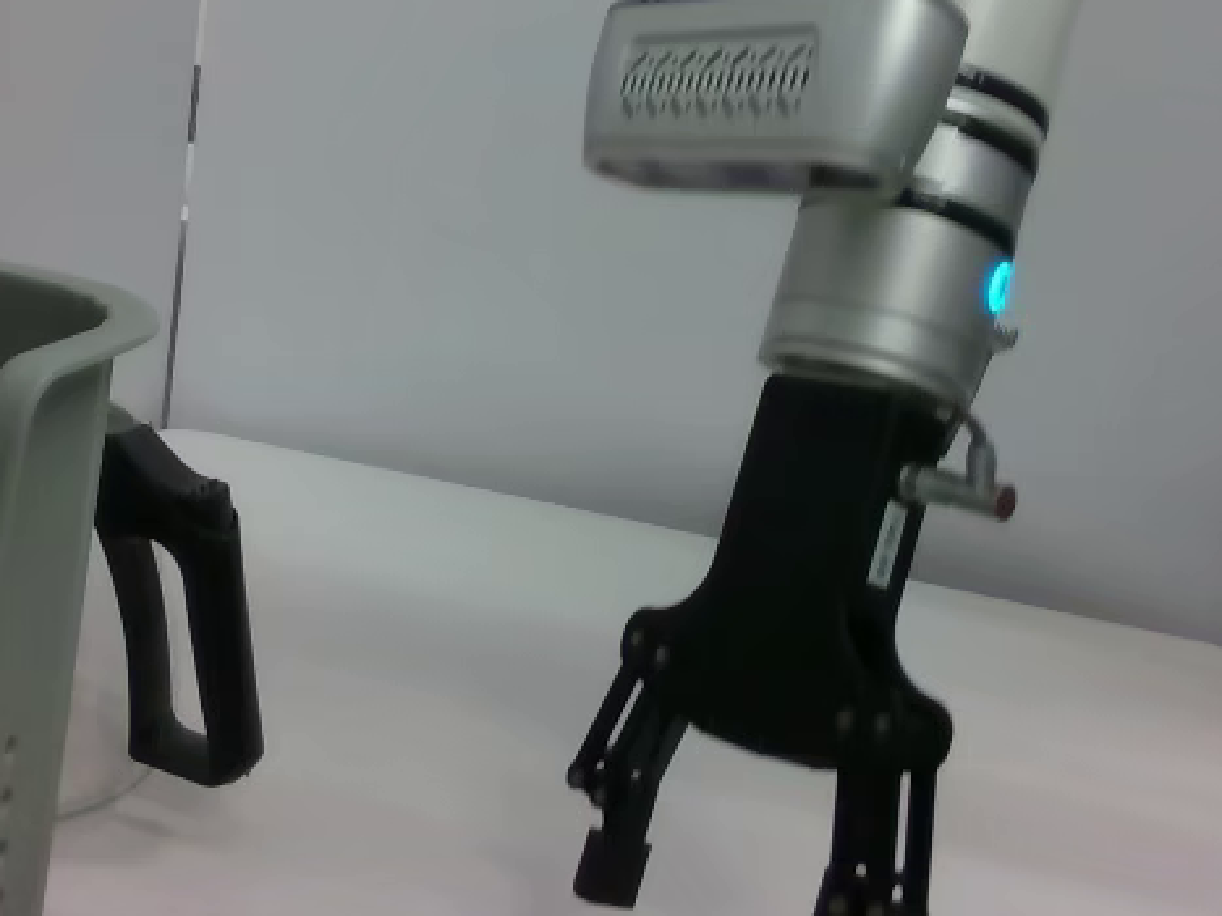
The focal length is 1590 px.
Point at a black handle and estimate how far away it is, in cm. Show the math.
Pixel: (163, 503)
Edges: (153, 430), (206, 785)
Apparent size = √((206 − 153)² + (785 − 430)²) = 359 px
Real size ≈ 10.9 cm
Depth = focal length × real size / apparent size = 1590 × 10.9 / 359 = 48.3 cm
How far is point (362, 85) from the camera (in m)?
0.86
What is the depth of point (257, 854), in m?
0.49
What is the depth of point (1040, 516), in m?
0.82
